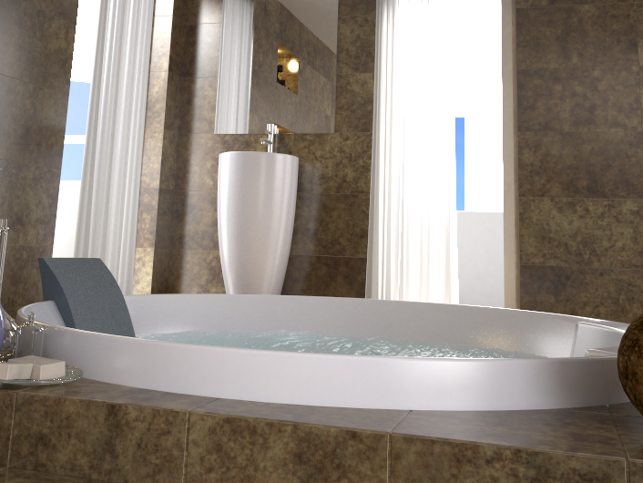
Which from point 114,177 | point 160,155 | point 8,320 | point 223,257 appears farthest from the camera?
point 160,155

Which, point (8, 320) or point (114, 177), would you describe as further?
point (114, 177)

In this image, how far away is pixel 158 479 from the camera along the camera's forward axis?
4.52 feet

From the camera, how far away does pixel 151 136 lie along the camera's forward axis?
4.74 meters

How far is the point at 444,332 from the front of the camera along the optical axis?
3.01m

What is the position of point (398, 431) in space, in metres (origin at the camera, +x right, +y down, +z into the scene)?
(0.12, 0.28, 1.28)

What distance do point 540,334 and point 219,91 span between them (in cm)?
277

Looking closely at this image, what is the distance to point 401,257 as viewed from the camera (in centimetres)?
446

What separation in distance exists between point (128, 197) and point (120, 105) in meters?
0.50

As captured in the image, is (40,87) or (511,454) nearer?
(511,454)

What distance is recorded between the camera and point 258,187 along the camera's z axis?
430 centimetres

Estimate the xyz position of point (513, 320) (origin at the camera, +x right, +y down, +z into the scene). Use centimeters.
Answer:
(67, 27, 289)

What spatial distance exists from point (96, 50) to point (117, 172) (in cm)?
67

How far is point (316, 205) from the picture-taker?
4.66 metres

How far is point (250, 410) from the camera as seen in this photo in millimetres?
1386

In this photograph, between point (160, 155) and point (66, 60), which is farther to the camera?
point (160, 155)

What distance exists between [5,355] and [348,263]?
118 inches

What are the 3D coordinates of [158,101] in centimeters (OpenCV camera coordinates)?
(-100, -85, 474)

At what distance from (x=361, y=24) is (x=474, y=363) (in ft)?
11.4

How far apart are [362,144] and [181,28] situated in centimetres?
140

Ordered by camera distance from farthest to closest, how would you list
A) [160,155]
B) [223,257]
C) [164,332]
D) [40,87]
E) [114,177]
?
[160,155], [223,257], [114,177], [40,87], [164,332]

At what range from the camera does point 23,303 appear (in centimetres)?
358

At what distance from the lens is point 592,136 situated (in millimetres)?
4237
